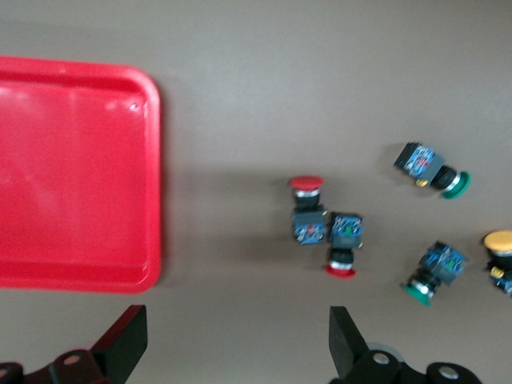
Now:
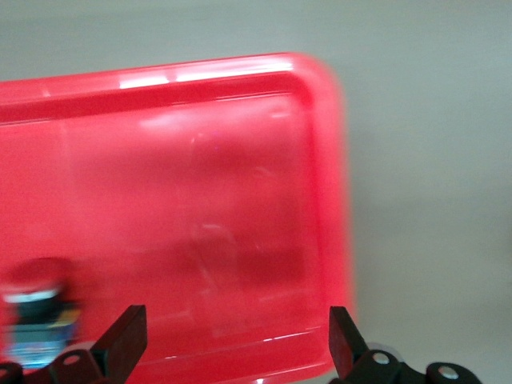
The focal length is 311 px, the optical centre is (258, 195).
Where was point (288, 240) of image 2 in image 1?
[134, 195]
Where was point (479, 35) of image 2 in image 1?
[282, 81]
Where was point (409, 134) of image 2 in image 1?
[227, 139]
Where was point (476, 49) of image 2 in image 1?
[279, 89]
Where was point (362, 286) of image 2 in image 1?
[186, 241]
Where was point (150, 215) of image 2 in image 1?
[44, 159]
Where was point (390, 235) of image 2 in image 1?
[210, 208]
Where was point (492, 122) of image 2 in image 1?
[291, 142]
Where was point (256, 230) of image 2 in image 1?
[113, 184]
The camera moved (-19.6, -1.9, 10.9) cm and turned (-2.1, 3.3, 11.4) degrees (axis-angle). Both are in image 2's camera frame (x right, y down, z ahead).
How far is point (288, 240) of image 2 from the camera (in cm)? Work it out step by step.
In image 1: (134, 195)
Lens distortion: small
Corrected for the turn = (134, 195) rotated by (2.1, -3.3, -11.4) degrees = (114, 210)
Parallax in x = 114 − 288 = -174 px
Pixels from centre = 114 − 258 = -144 px
Depth = (focal length × move right − pixels from centre × move ahead) / parallax = (311 × (-19.6) − (-144) × 10.9) / (-174) = (-6095.6 − (-1569.6)) / (-174) = -4526 / (-174) = 26.0 cm
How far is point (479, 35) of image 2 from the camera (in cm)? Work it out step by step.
In image 1: (282, 81)
Lens distortion: small
Corrected for the turn = (282, 81) rotated by (2.1, -3.3, -11.4) degrees = (240, 67)
Parallax in x = 240 − 479 = -239 px
Pixels from centre = 240 − 258 = -18 px
Depth = (focal length × move right − pixels from centre × move ahead) / parallax = (311 × (-19.6) − (-18) × 10.9) / (-239) = (-6095.6 − (-196.2)) / (-239) = -5899.4 / (-239) = 24.7 cm
